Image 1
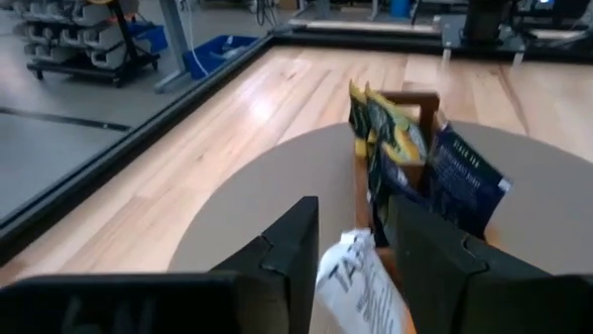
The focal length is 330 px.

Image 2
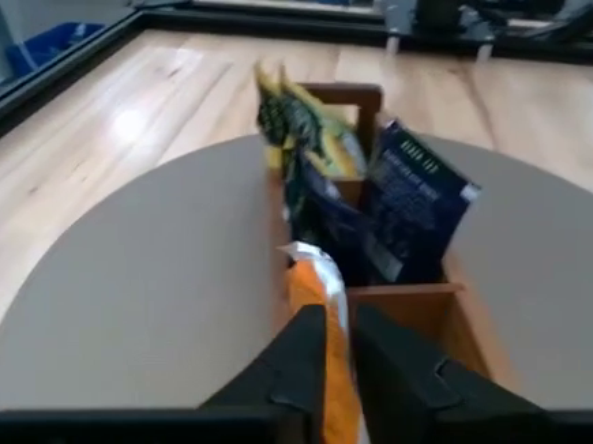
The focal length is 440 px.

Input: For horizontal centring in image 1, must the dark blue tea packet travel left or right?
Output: Left.
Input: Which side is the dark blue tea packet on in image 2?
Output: Right.
